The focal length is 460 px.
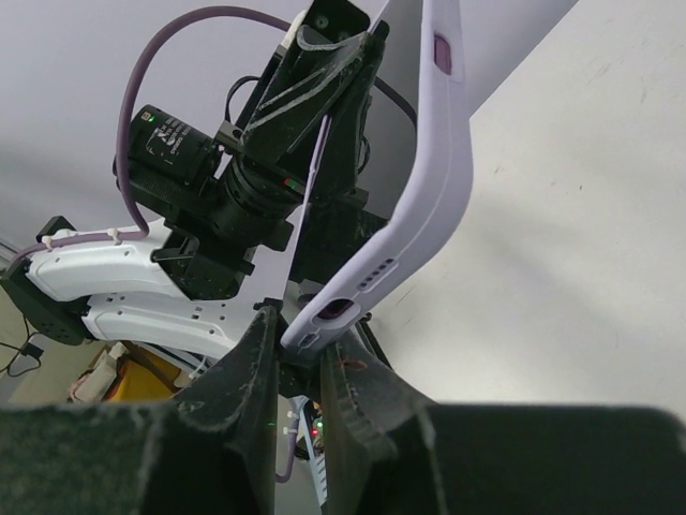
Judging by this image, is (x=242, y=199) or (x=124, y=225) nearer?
(x=242, y=199)

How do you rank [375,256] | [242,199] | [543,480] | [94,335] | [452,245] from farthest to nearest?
[452,245] > [94,335] > [242,199] > [375,256] > [543,480]

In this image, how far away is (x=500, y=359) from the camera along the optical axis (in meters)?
0.43

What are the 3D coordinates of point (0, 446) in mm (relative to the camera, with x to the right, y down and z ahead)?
(-24, 13, 30)

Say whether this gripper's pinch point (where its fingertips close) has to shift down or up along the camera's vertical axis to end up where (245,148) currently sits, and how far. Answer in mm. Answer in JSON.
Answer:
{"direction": "up", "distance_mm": 75}

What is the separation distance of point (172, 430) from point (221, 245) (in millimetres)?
326

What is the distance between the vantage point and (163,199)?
0.32 meters

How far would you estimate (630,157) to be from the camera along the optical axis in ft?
1.52

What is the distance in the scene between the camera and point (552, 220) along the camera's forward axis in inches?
19.19

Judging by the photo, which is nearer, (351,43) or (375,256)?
(375,256)

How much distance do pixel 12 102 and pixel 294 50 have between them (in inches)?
22.39

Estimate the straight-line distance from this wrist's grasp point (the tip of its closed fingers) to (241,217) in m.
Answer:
0.18

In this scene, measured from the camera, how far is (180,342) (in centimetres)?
46.8

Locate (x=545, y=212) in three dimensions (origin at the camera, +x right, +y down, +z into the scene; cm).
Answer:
(21.0, -4.6, 50.0)

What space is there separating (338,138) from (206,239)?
0.17 metres

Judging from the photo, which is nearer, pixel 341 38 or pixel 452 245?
pixel 341 38

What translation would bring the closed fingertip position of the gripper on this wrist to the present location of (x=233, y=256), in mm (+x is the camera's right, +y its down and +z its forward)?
(-73, -20, 205)

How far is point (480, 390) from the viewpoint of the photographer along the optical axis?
42.4cm

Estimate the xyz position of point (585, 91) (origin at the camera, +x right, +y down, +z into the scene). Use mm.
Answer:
(287, -197, 572)

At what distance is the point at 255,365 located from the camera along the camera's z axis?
0.308 feet

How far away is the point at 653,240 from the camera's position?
39.3 centimetres

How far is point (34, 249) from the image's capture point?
0.40 metres

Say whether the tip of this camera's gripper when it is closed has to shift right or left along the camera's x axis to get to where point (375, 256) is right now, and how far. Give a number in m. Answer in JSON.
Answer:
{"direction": "right", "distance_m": 0.019}

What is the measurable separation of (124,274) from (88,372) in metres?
3.22

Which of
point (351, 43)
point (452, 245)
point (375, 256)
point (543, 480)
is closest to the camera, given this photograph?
point (543, 480)

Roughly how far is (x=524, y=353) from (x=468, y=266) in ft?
0.47

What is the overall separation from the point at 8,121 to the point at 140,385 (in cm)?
274.8
